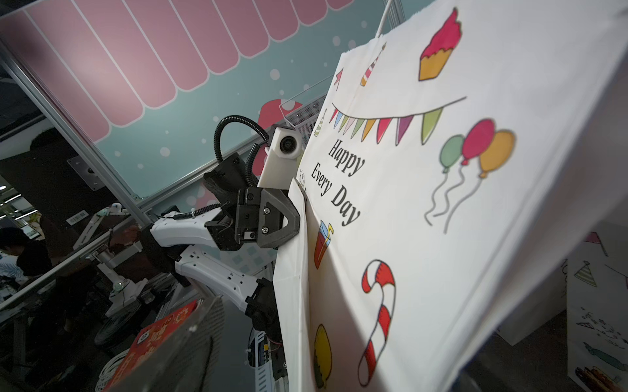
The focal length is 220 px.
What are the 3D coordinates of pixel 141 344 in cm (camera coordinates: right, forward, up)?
(-58.6, 76.3, -50.5)

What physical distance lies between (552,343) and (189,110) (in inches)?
36.43

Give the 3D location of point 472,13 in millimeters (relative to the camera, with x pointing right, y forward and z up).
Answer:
(62, 82, 62)

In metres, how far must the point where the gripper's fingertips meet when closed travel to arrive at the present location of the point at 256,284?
0.471

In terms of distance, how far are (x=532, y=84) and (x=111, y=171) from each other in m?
0.884

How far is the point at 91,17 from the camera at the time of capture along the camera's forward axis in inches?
22.17

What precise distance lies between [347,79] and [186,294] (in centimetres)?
108.4

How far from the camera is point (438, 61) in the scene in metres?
0.094

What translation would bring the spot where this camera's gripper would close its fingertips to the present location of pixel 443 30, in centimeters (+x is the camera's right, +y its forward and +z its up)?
(5.8, 0.1, 11.6)

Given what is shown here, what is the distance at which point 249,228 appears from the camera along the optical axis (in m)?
0.270

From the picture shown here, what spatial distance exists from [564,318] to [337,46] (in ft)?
2.653

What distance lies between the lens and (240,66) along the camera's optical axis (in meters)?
0.676

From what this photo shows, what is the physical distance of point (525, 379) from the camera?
32.1 cm

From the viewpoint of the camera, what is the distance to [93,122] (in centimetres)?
61.7

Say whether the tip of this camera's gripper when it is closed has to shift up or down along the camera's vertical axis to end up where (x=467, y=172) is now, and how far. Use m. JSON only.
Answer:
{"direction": "up", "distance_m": 0.055}

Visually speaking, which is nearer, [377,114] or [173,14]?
[377,114]

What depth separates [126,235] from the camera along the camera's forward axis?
794 millimetres

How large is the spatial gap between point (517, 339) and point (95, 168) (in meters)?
1.033

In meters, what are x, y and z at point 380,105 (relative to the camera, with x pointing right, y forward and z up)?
(0.046, 0.143, 0.051)

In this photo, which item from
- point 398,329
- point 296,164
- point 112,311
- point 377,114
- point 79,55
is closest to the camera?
point 398,329

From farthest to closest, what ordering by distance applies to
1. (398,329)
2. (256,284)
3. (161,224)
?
1. (256,284)
2. (161,224)
3. (398,329)

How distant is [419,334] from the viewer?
0.243 feet

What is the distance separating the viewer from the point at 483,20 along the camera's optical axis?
76 millimetres

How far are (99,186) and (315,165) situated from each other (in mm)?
889

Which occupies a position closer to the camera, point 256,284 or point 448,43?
point 448,43

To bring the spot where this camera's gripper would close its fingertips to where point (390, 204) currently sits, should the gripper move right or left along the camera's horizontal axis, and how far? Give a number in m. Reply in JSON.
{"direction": "right", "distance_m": 0.036}

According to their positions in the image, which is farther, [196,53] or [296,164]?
[196,53]
